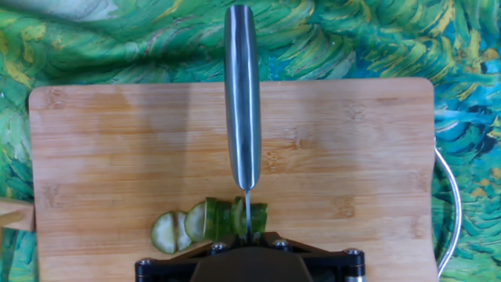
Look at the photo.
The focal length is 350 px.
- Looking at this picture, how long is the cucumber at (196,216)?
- 2.8 centimetres
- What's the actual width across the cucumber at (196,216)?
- 1.6 centimetres
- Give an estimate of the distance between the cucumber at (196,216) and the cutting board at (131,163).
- 6.9 centimetres
